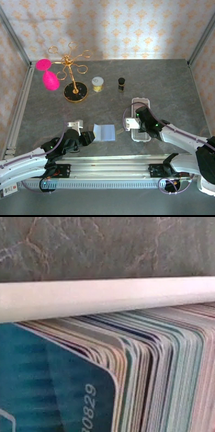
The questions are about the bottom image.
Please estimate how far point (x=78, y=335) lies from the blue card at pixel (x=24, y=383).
15 millimeters
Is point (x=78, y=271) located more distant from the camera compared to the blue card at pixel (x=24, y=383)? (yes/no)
Yes
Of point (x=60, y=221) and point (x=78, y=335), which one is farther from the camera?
Point (x=60, y=221)
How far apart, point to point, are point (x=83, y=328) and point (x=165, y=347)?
19 millimeters
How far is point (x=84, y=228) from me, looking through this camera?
143 millimeters
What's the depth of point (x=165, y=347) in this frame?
97 millimeters
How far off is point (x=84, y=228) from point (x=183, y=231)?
54 millimeters
